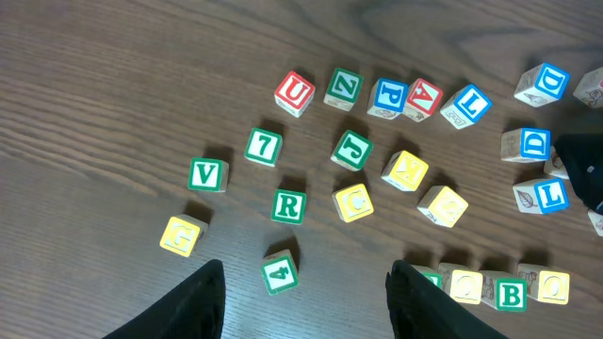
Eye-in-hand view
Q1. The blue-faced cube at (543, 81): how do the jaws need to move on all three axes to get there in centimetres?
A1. 24.4 cm to the right, then 1.7 cm up, then 24.6 cm forward.

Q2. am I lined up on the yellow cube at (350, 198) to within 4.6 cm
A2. Nope.

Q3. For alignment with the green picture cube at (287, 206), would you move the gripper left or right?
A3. Left.

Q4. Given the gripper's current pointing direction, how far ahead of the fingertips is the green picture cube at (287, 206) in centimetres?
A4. Approx. 17.4 cm.

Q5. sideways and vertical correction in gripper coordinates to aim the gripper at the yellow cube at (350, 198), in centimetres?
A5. 4.5 cm to the right, then 8.0 cm down.

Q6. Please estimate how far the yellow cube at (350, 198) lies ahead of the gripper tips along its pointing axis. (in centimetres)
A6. Approx. 17.9 cm.

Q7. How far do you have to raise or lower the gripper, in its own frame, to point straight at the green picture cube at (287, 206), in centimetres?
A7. 8.7 cm down.

